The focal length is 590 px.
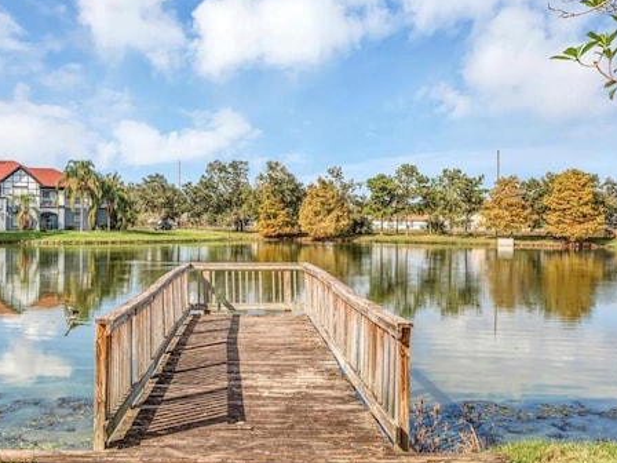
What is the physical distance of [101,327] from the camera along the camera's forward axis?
14.3ft

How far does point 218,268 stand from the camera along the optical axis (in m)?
11.1

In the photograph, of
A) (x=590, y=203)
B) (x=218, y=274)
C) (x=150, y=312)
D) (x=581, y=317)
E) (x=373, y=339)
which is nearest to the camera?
(x=373, y=339)

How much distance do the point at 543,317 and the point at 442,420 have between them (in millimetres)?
10165

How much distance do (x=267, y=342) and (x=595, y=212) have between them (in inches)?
2234

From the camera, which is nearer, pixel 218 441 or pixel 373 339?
pixel 218 441

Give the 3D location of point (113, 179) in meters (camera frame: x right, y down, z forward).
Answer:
(-20.66, -5.48, 60.58)

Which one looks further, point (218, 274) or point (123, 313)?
point (218, 274)

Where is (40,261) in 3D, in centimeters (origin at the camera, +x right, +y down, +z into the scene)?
(-1558, 172, 3288)

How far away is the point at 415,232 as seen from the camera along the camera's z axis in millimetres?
72104

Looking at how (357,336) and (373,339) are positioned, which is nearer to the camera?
(373,339)

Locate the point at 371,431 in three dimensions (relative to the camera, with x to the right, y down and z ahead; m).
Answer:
(0.53, 1.71, 5.06)

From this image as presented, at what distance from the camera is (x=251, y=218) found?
3013 inches

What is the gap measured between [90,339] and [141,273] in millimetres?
14898

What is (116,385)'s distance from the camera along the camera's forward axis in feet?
15.9

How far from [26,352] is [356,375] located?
7.74m

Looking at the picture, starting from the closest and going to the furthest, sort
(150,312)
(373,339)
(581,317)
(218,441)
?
1. (218,441)
2. (373,339)
3. (150,312)
4. (581,317)

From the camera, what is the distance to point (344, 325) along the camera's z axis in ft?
23.6

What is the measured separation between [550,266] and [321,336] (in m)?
28.9

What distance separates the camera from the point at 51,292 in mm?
19857

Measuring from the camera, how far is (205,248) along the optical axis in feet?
162

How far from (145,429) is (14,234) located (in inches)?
2110

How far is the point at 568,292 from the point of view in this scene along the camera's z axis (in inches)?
871
